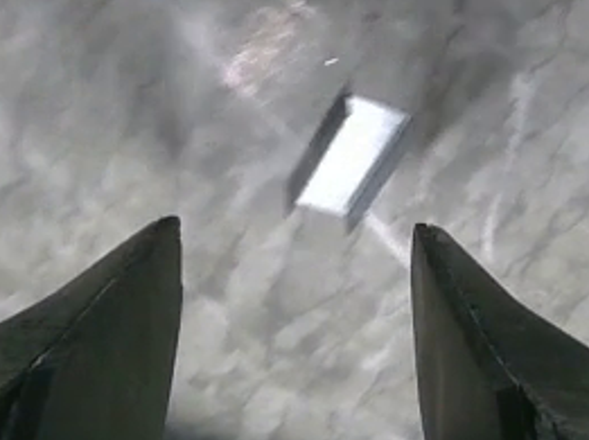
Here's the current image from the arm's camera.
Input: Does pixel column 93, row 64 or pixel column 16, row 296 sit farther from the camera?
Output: Pixel column 16, row 296.
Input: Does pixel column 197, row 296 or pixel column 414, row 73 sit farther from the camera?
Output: Pixel column 197, row 296.
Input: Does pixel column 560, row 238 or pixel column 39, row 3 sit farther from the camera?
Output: Pixel column 560, row 238.
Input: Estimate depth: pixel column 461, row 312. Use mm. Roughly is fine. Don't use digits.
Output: One hundred one millimetres.
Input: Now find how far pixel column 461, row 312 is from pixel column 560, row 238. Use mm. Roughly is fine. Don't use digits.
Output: Eighty-one millimetres.
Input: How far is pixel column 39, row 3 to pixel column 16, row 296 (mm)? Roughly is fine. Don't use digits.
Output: Seventy-two millimetres.
